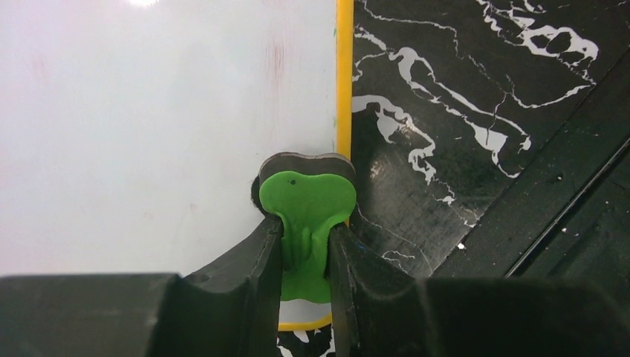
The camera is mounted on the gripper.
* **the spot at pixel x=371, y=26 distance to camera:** 23cm
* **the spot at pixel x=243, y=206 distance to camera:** 15cm
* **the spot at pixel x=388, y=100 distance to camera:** 21cm
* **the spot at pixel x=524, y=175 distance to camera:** 19cm
